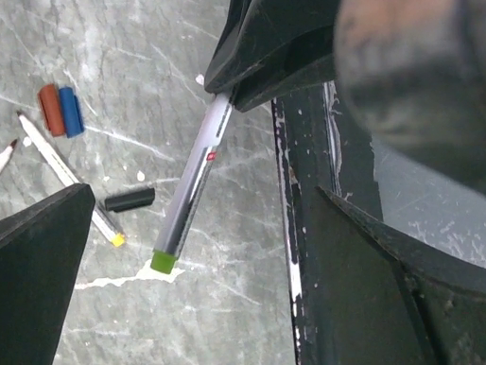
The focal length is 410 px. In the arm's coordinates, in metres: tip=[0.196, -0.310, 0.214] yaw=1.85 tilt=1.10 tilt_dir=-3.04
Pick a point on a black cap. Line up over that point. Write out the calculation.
Black cap: pixel (129, 199)
Where the gripper would land: (191, 190)
Gap right in the image ≈ 0.000 m
Gap up in the image ≈ 0.002 m
Image right, in the arm's axes = (cos(yaw), sin(yaw)) = (cos(1.85), sin(1.85)) = (-0.276, 0.961)
Image up, in the arm's axes = (-sin(yaw), cos(yaw)) = (-0.961, -0.276)
Move = gap right × image right + gap up × image up = 0.000 × (-0.276, 0.961) + 0.002 × (-0.961, -0.276) = (-0.002, -0.001) m
New position = tip + move = (0.196, -0.310) + (-0.002, -0.001) = (0.194, -0.311) m
Distance to move = √((-0.002)² + (-0.001)²) = 0.002 m
Already lined up (within 0.02 m)? 0.002 < 0.02, so yes
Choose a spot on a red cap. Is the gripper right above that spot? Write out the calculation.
Red cap: pixel (50, 110)
Where the gripper would land: (191, 190)
Gap right in the image ≈ -0.066 m
Gap up in the image ≈ 0.070 m
Image right, in the arm's axes = (cos(yaw), sin(yaw)) = (cos(1.85), sin(1.85)) = (-0.276, 0.961)
Image up, in the arm's axes = (-sin(yaw), cos(yaw)) = (-0.961, -0.276)
Move = gap right × image right + gap up × image up = -0.066 × (-0.276, 0.961) + 0.070 × (-0.961, -0.276) = (-0.049, -0.083) m
New position = tip + move = (0.196, -0.310) + (-0.049, -0.083) = (0.147, -0.393) m
Distance to move = √((-0.049)² + (-0.083)²) = 0.096 m
Lined up (within 0.02 m)? 0.096 ≥ 0.02, so no
